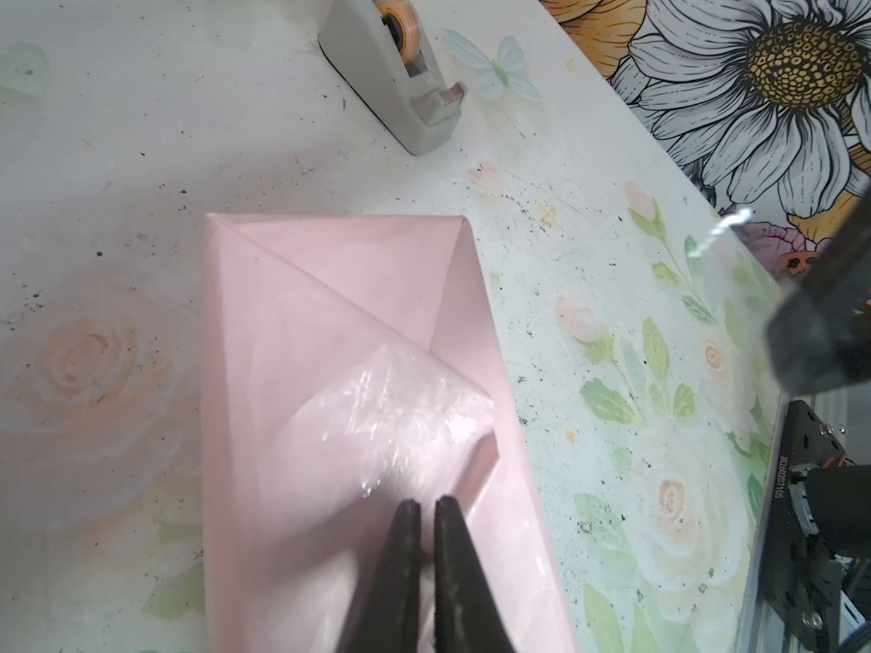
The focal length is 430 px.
<question>How much do I need to move up or down, in my own frame, to center the gripper on the grey tape dispenser?</question>
<answer>Up: 8.3cm</answer>
<question>Determine the left-right offset of the grey tape dispenser from the fingertips.</question>
<answer>Left: 1.9cm</answer>
<question>how far forward along the gripper's pointing direction is the grey tape dispenser relative to the finger tips</question>
<answer>27.6cm</answer>
